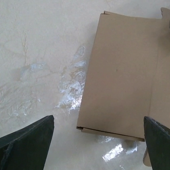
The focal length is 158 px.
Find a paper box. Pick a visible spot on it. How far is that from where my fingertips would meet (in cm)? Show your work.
Where the fingertips would meet: pixel (98, 119), depth: about 14.8 cm
Paper box: pixel (136, 72), depth: about 21.5 cm
Forward = object depth - fingertip depth = 21.5 - 14.8 = 6.7 cm
Right of the fingertips: about 4.9 cm
Down from the fingertips: about -5.3 cm
Total distance = sqrt(forward^2 + right^2 + down^2) = sqrt(6.7^2 + 4.9^2 + (-5.3)^2) = 9.8 cm
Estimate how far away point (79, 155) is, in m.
0.25
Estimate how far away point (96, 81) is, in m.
0.22
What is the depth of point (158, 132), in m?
0.11
